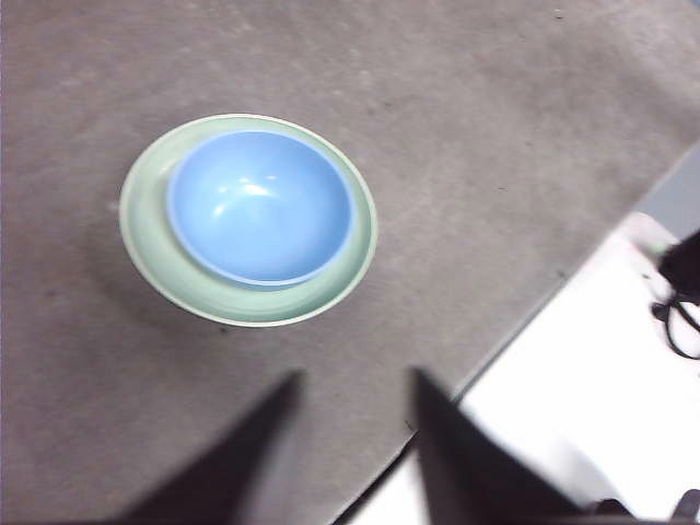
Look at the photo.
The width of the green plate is 7.9 inches.
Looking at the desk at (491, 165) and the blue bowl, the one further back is the desk.
